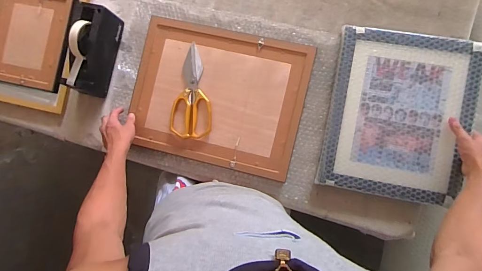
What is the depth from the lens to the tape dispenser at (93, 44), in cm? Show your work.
Edge pixels: (100, 4), (81, 93)
Real span parallel to the image plane: about 21.8 cm
Span in the image = sqrt((100 - 81)^2 + (93 - 4)^2) = 91 px
Focal length: about 300 px
Depth = focal length * real span / span in the image = 300 * 21.8 / 91 = 71.9 cm
